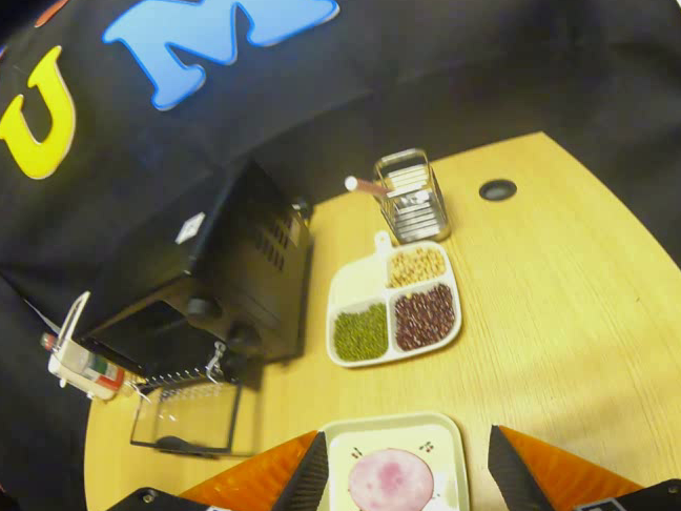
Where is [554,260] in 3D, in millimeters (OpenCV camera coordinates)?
(234, 0, 315)

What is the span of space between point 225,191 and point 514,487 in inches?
16.34

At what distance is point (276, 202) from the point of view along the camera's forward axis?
0.489 m

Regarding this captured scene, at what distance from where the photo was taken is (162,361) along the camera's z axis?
0.465 metres

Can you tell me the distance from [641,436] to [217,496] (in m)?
0.297

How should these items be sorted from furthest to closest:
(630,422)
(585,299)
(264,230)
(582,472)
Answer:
1. (264,230)
2. (585,299)
3. (630,422)
4. (582,472)

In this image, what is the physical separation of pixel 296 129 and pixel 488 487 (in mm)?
589

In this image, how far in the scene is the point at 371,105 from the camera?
48.6cm

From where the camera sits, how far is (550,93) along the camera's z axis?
0.425 metres

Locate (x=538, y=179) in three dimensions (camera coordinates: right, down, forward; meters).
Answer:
(0.285, -0.138, 0.422)

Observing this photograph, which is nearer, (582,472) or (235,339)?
(582,472)

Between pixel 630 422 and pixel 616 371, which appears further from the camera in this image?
pixel 616 371

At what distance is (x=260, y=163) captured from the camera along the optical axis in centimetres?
56.4

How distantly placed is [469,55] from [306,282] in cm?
48.0

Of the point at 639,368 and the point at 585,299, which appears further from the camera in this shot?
the point at 585,299

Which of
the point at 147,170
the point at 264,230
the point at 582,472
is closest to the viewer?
the point at 582,472

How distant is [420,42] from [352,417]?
577 millimetres

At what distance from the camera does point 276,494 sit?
81 millimetres

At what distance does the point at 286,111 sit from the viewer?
0.497 meters

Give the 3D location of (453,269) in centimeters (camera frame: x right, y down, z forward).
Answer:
(13.3, 1.8, 37.9)

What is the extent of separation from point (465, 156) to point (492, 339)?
0.405 meters

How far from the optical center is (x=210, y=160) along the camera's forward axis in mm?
556

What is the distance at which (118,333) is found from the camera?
1.487 feet
